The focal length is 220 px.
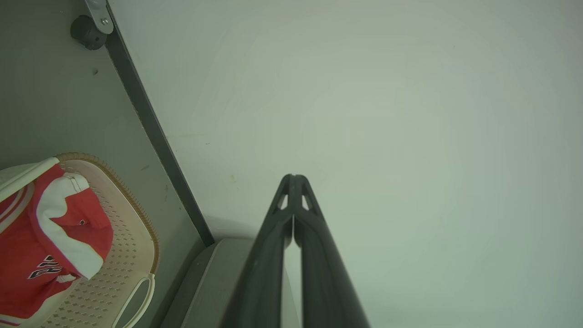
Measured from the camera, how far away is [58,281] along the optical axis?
0.361 meters

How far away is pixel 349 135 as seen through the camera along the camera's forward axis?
583 mm

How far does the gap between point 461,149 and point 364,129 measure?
10.44 inches

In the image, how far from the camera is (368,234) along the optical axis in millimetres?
779

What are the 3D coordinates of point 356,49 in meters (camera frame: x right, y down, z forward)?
(0.138, -0.270, 0.470)

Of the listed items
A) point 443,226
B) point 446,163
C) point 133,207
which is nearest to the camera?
point 133,207

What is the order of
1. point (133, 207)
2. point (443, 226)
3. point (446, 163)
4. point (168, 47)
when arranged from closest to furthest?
point (133, 207) < point (168, 47) < point (446, 163) < point (443, 226)

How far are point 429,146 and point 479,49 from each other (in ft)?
0.770

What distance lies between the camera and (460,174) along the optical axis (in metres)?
0.609

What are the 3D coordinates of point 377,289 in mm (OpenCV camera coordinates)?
(375, 519, 964)

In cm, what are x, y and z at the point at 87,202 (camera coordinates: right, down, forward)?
(-32.8, 4.6, 33.4)

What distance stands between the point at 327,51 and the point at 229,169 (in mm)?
417

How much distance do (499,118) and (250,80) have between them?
608 millimetres

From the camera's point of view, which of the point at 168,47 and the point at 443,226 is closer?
the point at 168,47

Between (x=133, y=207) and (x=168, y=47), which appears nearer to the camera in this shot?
(x=133, y=207)

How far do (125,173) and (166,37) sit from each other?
0.347 metres

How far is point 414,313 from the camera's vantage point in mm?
1058

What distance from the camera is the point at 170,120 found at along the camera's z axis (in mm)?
594

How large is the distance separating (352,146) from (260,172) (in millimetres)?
278

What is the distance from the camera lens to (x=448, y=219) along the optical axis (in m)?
0.699

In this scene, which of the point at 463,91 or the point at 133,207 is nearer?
the point at 133,207

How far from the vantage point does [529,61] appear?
17.14 inches

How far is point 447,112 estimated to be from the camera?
1.713ft
